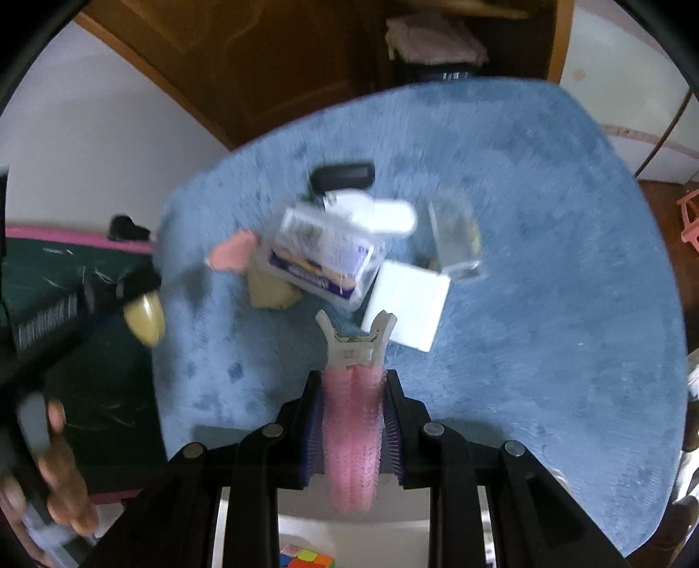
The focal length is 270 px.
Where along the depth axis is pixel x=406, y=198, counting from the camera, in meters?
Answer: about 0.224 meters
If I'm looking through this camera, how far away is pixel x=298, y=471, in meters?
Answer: about 0.064 meters
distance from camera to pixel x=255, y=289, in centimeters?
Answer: about 23.1 centimeters
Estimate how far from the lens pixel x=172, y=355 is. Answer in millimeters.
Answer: about 281 millimeters
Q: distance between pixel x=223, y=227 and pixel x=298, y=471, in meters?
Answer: about 0.296 meters
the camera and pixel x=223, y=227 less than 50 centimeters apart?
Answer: yes
